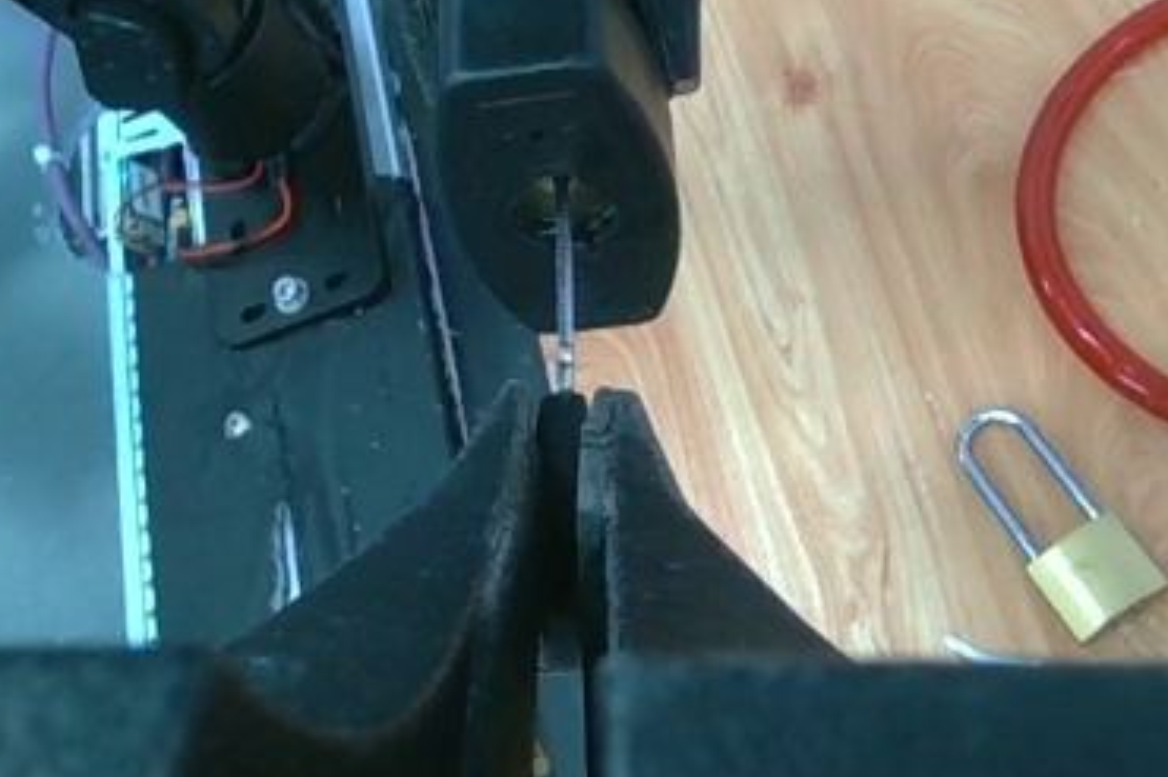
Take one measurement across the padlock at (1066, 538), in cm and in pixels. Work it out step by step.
True size: about 7.3 cm
Edges: (971, 417), (1125, 613)
Size in pixels = sqrt((1125 - 971)^2 + (613 - 417)^2) = 249 px
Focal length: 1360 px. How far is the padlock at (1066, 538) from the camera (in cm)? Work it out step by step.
Depth = focal length * true size / size in pixels = 1360 * 7.3 / 249 = 39.9 cm
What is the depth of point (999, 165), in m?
0.453
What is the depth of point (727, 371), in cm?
45.0
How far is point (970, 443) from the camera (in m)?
0.415
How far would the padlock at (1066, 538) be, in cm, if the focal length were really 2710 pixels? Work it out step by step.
Depth = focal length * true size / size in pixels = 2710 * 7.3 / 249 = 79.4 cm
